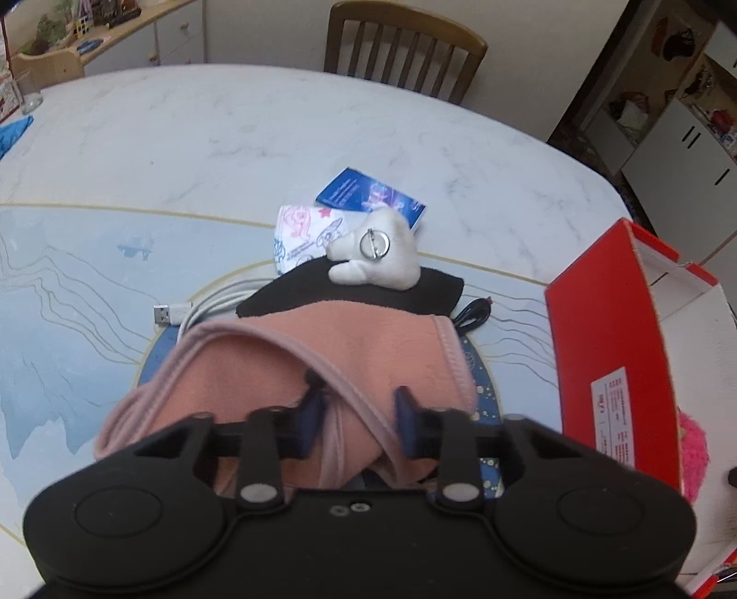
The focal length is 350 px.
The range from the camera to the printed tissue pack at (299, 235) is 22.9 centimeters.
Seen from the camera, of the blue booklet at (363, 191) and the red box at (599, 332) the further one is the blue booklet.
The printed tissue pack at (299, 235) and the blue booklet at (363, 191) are 6.2 centimeters apart.
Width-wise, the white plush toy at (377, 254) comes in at 5.5 centimeters.
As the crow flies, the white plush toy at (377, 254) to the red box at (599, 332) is 16.2 centimeters.
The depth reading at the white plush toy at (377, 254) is 20.1 centimeters.
